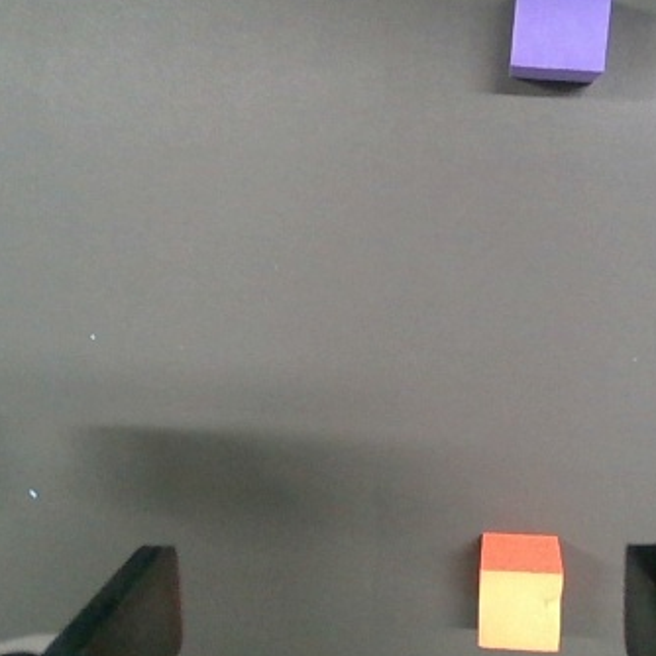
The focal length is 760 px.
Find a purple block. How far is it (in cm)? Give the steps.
Location: (560, 6)
Edges: (515, 22), (607, 30)
Apparent size = √((607 - 515)² + (30 - 22)²) = 92 px
Actual size ≈ 5.9 cm
Distance = focal length · actual size / apparent size = 760 · 5.9 / 92 = 48.7 cm
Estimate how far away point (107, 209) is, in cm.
59.5
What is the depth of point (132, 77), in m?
0.577
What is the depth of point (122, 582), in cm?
13.9
